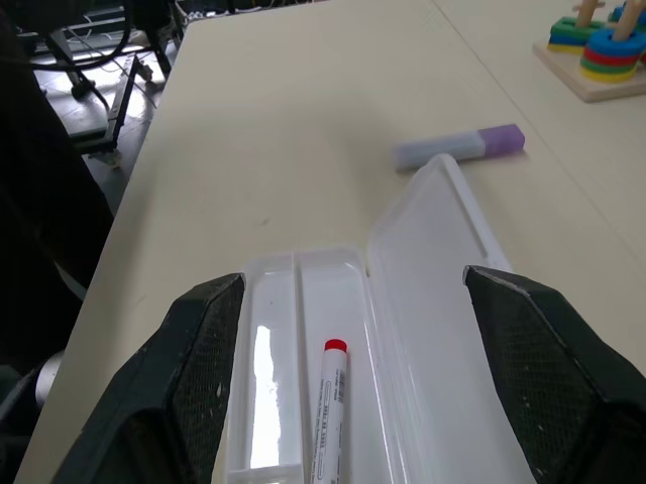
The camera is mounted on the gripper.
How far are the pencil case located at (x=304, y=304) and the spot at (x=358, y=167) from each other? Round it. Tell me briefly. 6 inches
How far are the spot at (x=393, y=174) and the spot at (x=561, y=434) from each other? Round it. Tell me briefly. 12 inches
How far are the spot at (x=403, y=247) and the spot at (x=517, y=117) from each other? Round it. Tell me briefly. 10 inches
